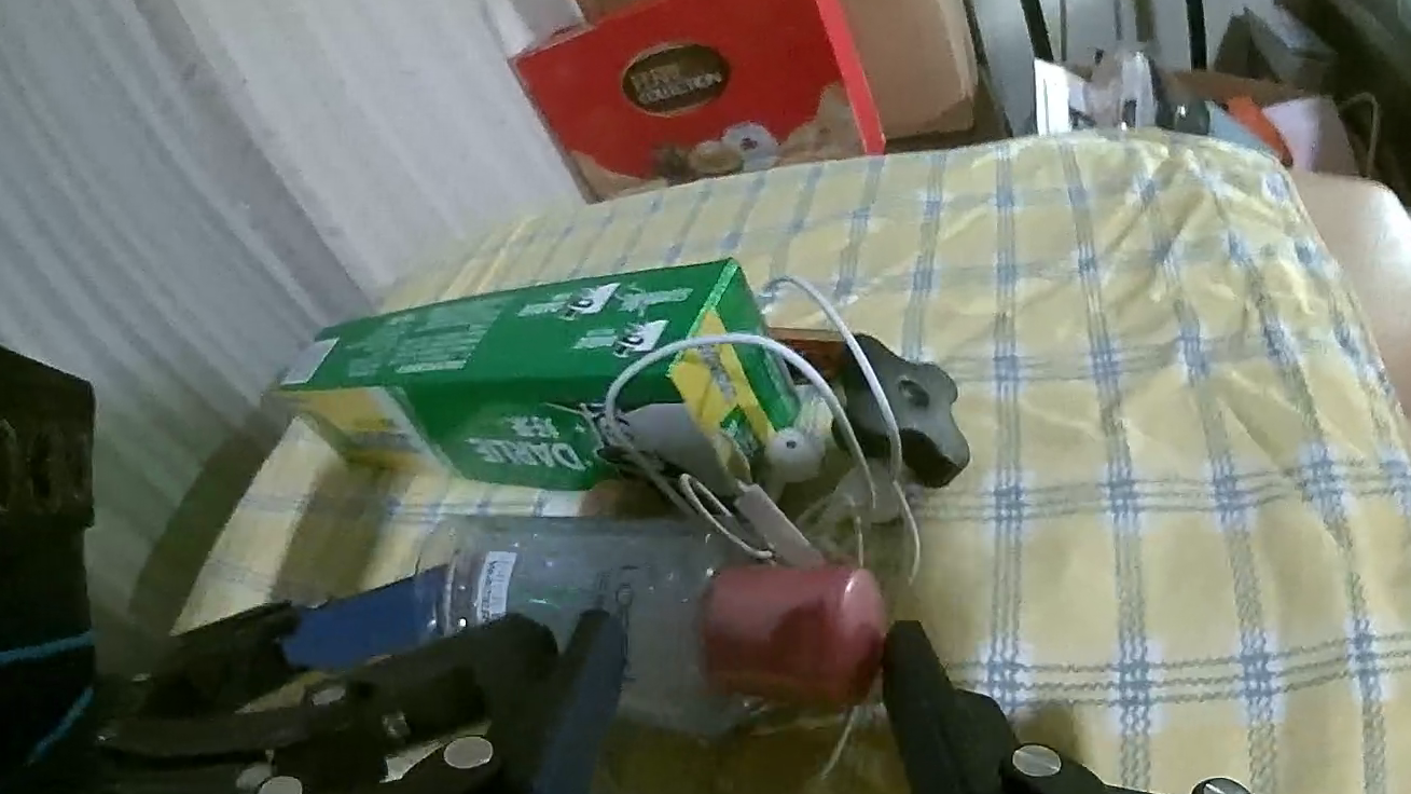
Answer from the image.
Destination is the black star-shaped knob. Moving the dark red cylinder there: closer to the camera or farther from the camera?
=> farther
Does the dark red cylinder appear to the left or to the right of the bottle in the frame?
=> right
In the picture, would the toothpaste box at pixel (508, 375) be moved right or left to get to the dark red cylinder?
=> right
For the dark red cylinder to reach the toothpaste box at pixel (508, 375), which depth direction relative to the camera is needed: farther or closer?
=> farther
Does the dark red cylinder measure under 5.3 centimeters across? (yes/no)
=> yes
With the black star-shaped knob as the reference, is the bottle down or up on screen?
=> down
